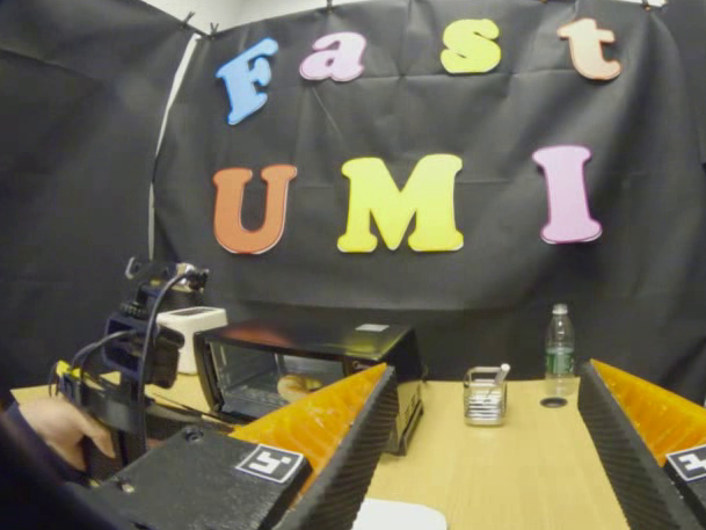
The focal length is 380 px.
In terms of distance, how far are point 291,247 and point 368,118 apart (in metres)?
0.507

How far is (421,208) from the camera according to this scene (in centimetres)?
102.4

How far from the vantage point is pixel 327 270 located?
109.9cm

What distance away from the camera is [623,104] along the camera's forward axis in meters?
0.755

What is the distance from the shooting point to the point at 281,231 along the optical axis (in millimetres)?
1151

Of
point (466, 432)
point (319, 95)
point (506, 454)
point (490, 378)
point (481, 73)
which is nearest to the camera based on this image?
point (506, 454)

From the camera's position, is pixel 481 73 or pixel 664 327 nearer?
pixel 664 327

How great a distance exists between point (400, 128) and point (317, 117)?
295mm

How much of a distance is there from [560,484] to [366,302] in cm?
76.1

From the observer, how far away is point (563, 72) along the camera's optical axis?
33.36 inches

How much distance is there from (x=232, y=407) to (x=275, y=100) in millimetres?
1102

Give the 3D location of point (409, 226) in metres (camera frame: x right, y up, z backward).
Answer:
(0.160, 0.122, -1.034)

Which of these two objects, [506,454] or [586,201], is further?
[586,201]

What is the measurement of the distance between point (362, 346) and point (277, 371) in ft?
1.009

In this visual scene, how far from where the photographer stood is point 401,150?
3.448ft

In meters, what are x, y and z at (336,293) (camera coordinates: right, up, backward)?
(-0.051, -0.096, -1.088)

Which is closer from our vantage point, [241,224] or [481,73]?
[481,73]

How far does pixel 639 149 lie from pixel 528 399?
84.2cm

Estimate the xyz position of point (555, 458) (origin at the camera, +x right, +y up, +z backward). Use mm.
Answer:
(270, -354, -434)

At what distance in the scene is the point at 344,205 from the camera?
109.6 centimetres

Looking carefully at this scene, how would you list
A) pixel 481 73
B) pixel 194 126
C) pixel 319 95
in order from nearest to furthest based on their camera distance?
pixel 481 73 < pixel 319 95 < pixel 194 126

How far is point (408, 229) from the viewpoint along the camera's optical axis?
103.6 cm

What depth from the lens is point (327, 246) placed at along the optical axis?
110.2 cm
